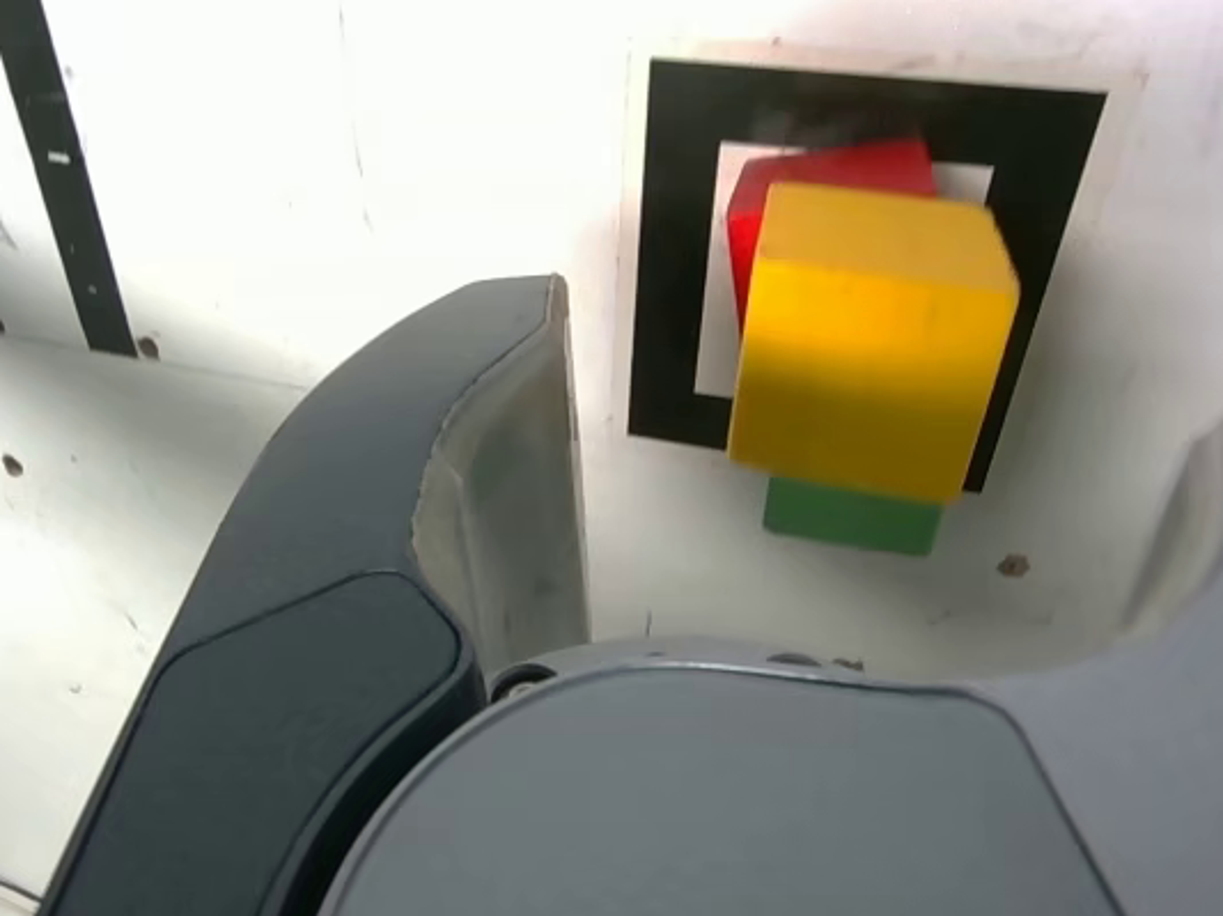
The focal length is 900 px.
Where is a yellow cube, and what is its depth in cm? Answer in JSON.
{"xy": [868, 340], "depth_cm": 14.2}
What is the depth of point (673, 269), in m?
0.23
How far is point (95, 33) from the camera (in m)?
0.24
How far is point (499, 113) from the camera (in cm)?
22.5
